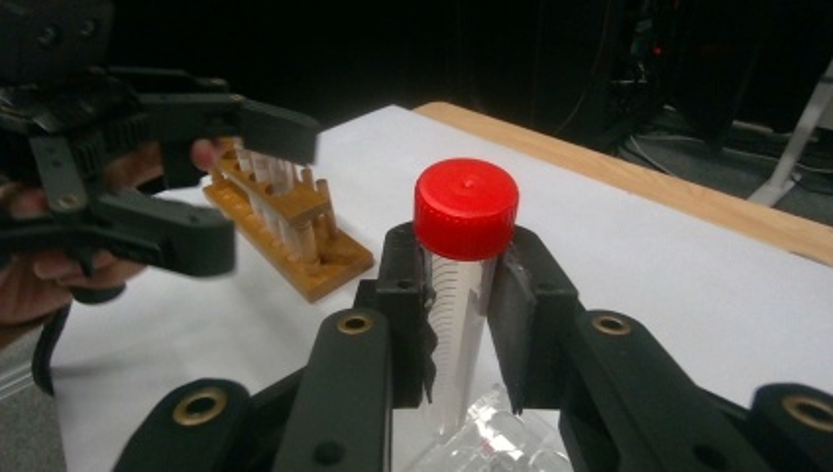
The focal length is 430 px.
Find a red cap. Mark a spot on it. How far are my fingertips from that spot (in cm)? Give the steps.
Where the fingertips would meet: at (449, 260), depth ≈ 11.2 cm
Red cap: at (466, 189), depth ≈ 7.2 cm
Ahead = object depth - fingertip depth = 7.2 - 11.2 = -4.0 cm
Right of the fingertips ≈ 0.0 cm
Down from the fingertips ≈ -1.4 cm
Distance = sqrt(ahead^2 + right^2 + down^2) = sqrt((-4.0)^2 + 0.0^2 + (-1.4)^2) = 4.2 cm
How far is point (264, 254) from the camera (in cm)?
39.6
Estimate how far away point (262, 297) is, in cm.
36.0
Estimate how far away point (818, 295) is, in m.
0.317
